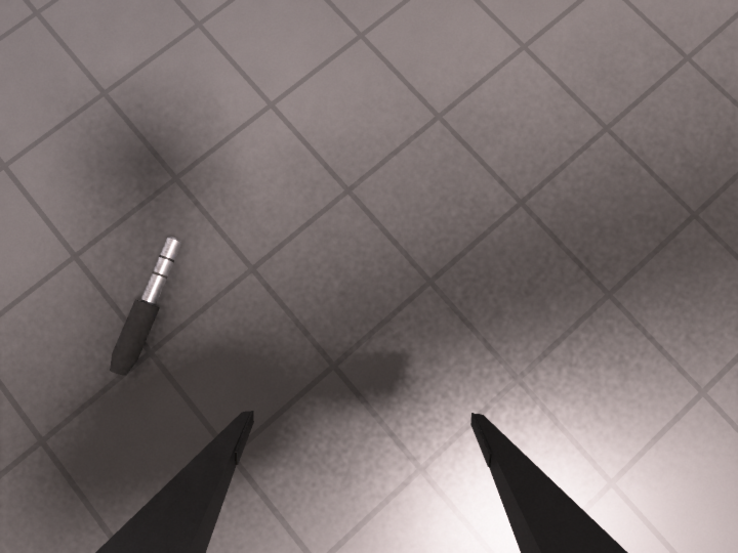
Expressed in the hand's own frame, the displacement to the plug is 4 inches left, 1 inch up and 2 inches forward.
The gripper is lined up with pixel (39, 486) once it moves 5 inches left and 2 inches down.
I can touch pixel (449, 156) with my fingertips by moving 2 inches right, 3 inches up and 4 inches forward.
In the pointing direction, the distance still to close between the jaws and pixel (564, 85) is 4 inches.
The gripper's vertical error to pixel (564, 85), expressed in its own frame, is 4 inches up.
Relative to the jaws, the side-to-side position of pixel (564, 85) is 4 inches right.
